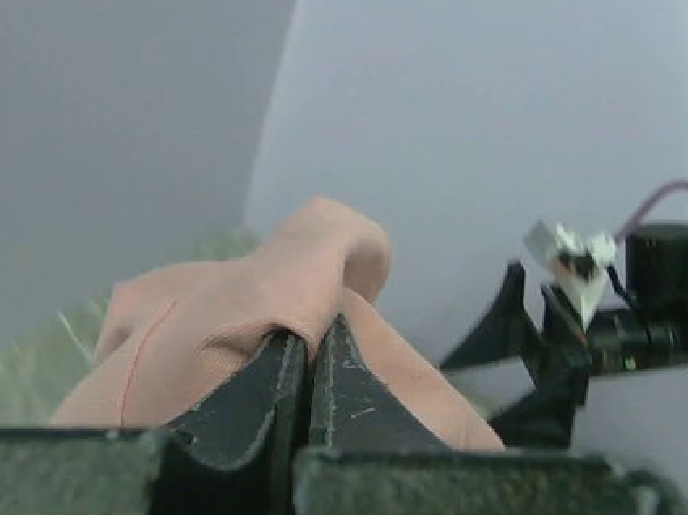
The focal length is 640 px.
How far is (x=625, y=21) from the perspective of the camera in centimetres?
68.3

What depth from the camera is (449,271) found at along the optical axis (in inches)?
35.62

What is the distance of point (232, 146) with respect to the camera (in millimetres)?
936

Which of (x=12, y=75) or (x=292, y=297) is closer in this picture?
(x=292, y=297)

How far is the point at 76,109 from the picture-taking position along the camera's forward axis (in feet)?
2.151

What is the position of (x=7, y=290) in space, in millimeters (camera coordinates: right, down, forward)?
(-374, 37, 701)

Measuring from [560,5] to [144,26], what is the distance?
0.463 m

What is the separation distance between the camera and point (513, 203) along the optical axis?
821 millimetres

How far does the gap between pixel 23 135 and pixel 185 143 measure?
246 millimetres

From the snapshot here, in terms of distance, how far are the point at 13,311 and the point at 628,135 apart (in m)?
0.735

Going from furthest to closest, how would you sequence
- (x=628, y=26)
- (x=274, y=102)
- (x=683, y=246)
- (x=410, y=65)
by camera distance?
(x=274, y=102), (x=410, y=65), (x=628, y=26), (x=683, y=246)

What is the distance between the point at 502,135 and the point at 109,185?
0.488 metres

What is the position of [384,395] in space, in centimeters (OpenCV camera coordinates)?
(0.6, 2.0, 9.4)

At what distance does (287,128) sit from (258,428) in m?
0.906

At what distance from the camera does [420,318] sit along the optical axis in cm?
95.6

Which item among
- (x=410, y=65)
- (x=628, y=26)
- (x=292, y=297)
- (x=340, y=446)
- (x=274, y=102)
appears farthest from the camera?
(x=274, y=102)

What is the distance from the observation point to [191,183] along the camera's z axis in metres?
0.897

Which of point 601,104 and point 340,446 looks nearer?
point 340,446

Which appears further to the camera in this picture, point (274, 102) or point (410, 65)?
point (274, 102)

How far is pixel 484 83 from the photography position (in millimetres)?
785

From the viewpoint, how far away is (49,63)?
0.600 m

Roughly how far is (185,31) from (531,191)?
46.6 cm

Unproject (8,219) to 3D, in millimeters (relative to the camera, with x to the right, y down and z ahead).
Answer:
(-348, -40, 655)
